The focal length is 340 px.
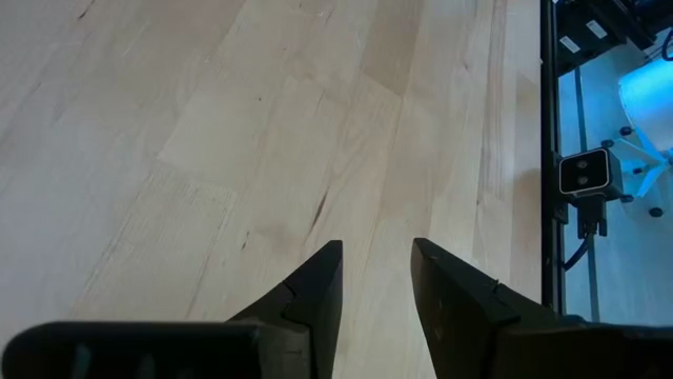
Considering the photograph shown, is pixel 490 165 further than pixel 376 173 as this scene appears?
Yes

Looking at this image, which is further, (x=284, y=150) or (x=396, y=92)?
(x=396, y=92)

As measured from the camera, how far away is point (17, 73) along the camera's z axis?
6.53 inches

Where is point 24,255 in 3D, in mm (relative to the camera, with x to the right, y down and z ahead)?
(-140, 28, 150)

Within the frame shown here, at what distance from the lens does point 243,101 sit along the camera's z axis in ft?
0.725

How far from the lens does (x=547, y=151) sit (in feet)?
1.258

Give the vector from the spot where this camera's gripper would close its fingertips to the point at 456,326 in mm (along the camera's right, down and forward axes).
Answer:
(14, 8, -41)

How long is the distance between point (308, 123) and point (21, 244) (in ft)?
0.548

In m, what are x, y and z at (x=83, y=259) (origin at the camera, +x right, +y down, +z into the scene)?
(-0.121, 0.032, 0.159)

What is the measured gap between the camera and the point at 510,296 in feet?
0.213

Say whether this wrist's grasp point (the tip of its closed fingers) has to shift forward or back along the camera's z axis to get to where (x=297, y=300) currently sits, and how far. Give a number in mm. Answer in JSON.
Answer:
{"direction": "back", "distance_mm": 44}

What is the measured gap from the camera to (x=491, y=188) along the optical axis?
0.320m

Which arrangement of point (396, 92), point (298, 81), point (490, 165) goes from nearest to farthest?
point (298, 81) < point (396, 92) < point (490, 165)

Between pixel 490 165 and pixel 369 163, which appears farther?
pixel 490 165

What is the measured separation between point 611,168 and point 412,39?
8.87 inches

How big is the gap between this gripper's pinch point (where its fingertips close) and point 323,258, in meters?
0.026

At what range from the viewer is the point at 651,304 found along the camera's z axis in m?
2.428

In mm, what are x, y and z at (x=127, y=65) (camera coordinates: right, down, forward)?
(-121, -72, 192)

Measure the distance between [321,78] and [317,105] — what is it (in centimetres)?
2.5

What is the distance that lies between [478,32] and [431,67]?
0.113 m

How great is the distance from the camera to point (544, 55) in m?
0.454

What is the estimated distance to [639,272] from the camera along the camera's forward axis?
2.496 metres

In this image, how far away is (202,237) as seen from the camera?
188 millimetres

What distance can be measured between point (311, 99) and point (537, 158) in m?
0.273

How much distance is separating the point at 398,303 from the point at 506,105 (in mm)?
262

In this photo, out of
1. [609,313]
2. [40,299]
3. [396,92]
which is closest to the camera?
[40,299]

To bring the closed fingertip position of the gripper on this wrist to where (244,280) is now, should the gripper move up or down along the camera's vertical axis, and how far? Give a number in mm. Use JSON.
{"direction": "down", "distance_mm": 31}
